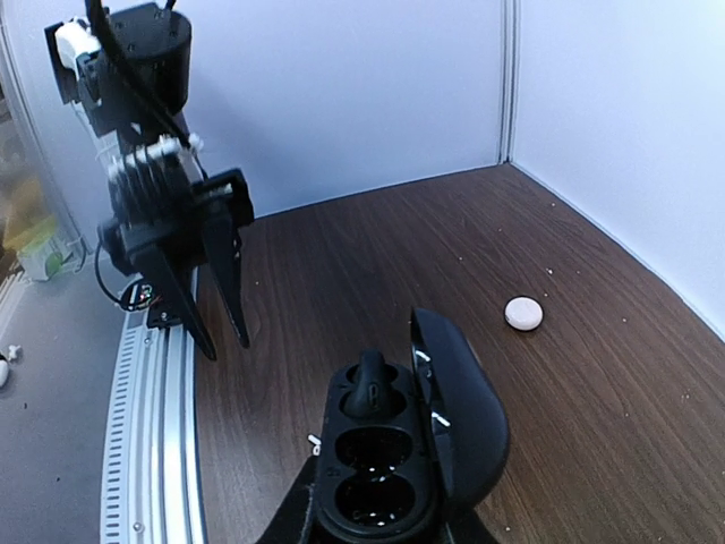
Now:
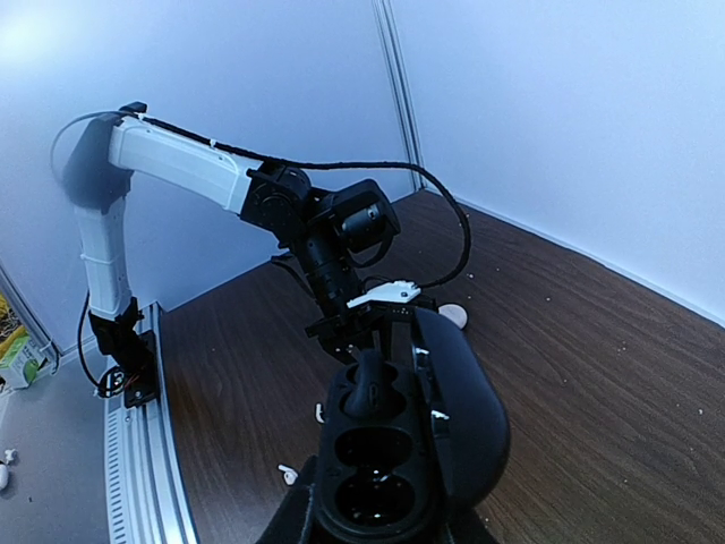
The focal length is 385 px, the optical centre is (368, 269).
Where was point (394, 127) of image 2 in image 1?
[495, 91]
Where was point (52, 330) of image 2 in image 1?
[84, 225]
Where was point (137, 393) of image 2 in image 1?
[163, 314]
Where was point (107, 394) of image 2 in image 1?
[129, 308]
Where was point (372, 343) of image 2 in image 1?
hidden
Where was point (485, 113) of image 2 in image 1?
[599, 104]
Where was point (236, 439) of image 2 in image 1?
[265, 392]
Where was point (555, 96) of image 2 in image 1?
[682, 110]
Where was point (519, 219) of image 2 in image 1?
[605, 223]
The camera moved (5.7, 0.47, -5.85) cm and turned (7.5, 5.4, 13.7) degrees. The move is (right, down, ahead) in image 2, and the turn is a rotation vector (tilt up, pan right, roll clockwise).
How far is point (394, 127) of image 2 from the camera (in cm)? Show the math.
Match in image 1: (495, 91)
Lens distortion: too large to triangulate
Depth by eye ≈ 91.7 cm
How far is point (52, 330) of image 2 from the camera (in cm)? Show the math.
Match in image 1: (84, 225)
Lens distortion: too large to triangulate
Depth by eye ≈ 65.8 cm
